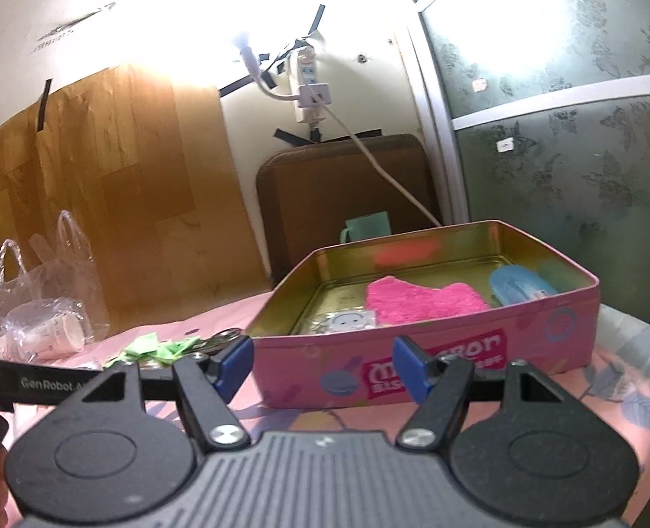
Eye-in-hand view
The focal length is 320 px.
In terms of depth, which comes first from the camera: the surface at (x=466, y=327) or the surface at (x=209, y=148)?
The surface at (x=466, y=327).
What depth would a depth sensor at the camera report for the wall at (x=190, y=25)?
496 millimetres.
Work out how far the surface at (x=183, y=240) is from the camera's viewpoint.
570 millimetres.
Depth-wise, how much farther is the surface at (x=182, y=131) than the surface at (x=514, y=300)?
239 millimetres.
